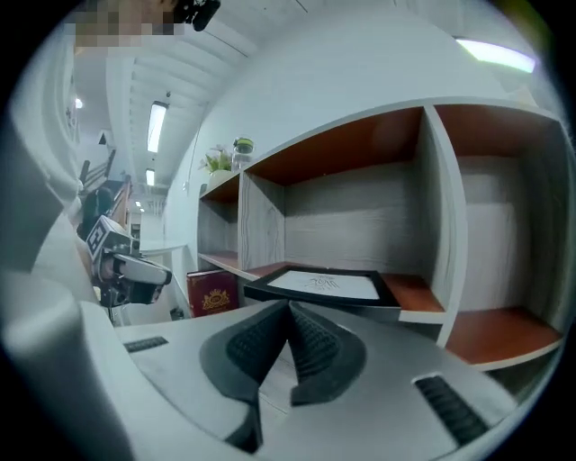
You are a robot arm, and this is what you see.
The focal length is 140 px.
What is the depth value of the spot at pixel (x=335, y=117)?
10.4 in
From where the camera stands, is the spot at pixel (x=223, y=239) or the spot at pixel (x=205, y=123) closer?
the spot at pixel (x=223, y=239)
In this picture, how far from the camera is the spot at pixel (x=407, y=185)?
7.2 in
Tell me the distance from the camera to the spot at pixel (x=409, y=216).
7.2 in
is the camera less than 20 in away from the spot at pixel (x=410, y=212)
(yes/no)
yes
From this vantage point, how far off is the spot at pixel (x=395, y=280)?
6.7 in
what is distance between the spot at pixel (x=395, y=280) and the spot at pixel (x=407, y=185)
6.4 in
